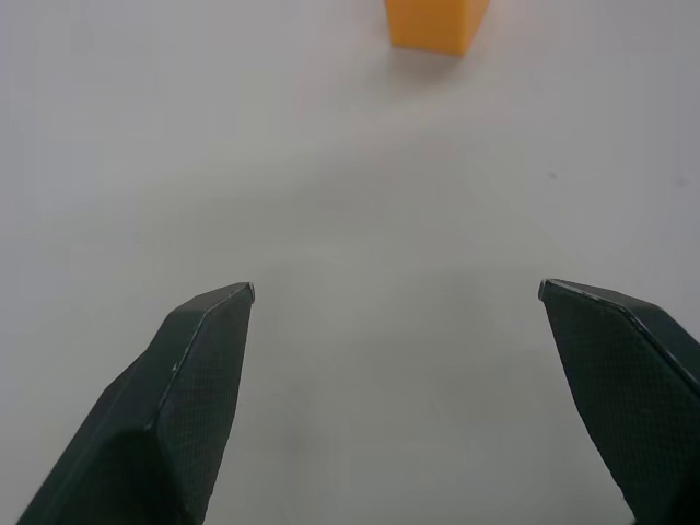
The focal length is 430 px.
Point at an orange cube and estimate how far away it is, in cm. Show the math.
Location: (436, 22)
Edges: (388, 28), (477, 28)
Span in the image = 477 - 388 = 89 px
Physical span ~ 3.2 cm
Distance = focal length * physical span / span in the image = 430 * 3.2 / 89 = 15.5 cm
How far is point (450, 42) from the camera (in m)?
0.153
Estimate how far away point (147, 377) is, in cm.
6.1
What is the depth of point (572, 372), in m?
0.087
